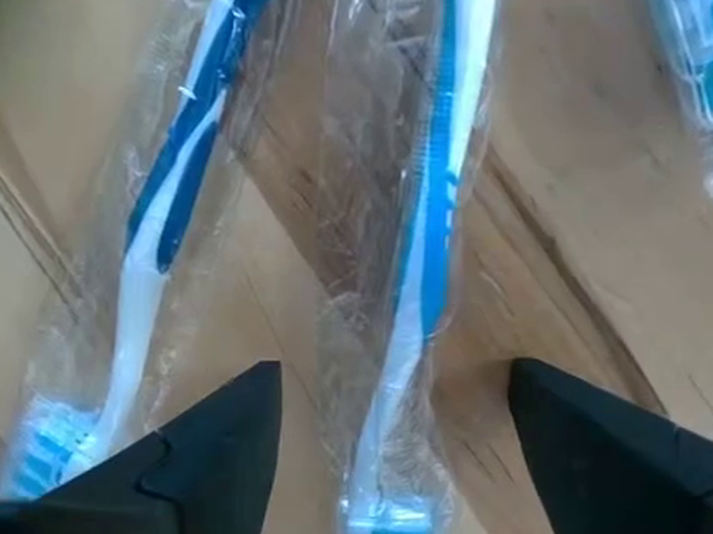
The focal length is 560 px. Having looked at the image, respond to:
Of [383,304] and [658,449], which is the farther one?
[383,304]

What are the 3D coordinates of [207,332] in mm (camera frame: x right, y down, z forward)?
(-29, 13, 109)

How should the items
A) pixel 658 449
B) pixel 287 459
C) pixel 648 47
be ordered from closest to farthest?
1. pixel 658 449
2. pixel 648 47
3. pixel 287 459

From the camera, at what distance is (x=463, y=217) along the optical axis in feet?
0.320

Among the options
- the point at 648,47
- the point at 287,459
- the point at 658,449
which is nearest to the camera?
the point at 658,449

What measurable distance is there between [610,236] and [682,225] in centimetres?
1.1

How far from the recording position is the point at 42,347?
11.3 centimetres

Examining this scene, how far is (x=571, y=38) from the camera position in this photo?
0.294 feet

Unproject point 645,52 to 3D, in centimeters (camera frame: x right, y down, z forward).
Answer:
(4.5, -3.4, 8.9)

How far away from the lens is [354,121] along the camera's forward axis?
9.7 centimetres

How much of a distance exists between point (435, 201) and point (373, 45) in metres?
0.029

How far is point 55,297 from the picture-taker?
0.359 ft

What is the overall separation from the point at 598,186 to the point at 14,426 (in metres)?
0.126

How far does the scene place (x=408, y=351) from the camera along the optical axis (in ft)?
0.299

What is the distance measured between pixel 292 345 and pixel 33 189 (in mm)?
58

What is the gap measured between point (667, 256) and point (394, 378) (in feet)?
0.165

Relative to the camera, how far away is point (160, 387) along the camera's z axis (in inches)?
4.42

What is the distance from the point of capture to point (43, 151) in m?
0.104

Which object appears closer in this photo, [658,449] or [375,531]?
[658,449]

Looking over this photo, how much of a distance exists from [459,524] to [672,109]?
0.278 feet

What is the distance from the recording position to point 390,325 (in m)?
0.094

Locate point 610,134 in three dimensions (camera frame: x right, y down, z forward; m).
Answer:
(0.041, -0.021, 0.092)

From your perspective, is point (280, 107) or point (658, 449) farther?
point (280, 107)
